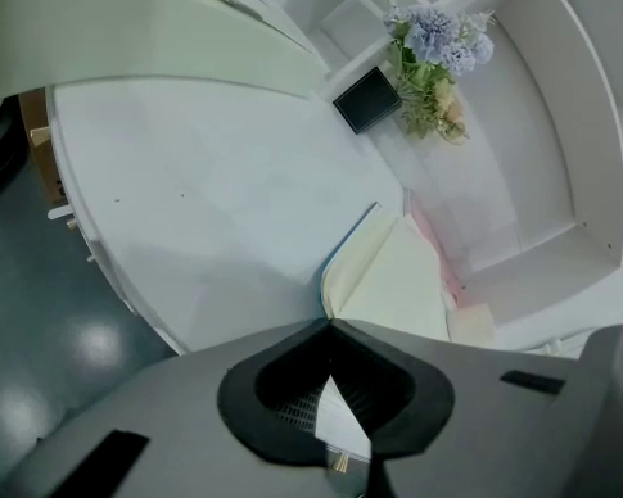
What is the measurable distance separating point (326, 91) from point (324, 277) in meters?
0.33

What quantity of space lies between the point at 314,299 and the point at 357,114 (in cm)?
36.8

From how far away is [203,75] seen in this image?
10.5 cm

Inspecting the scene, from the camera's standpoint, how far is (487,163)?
14.76 inches

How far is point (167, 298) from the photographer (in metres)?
0.07

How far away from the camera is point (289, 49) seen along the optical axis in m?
0.13

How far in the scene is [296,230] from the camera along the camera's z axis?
0.13 metres

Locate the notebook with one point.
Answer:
(397,283)

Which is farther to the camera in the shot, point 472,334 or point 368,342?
point 472,334

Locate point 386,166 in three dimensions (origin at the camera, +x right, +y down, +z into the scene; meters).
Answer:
(0.187, -0.207, 0.438)

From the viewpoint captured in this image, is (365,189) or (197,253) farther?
(365,189)

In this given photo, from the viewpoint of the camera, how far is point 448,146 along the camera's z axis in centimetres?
39.8

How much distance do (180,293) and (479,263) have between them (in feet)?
2.54

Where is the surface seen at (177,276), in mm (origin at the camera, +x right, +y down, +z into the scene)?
(-55, 12, 74)

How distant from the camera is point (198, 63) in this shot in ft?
0.30

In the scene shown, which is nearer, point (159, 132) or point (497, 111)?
point (159, 132)

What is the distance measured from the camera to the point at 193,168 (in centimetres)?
9.1

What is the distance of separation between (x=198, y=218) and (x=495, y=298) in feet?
2.31
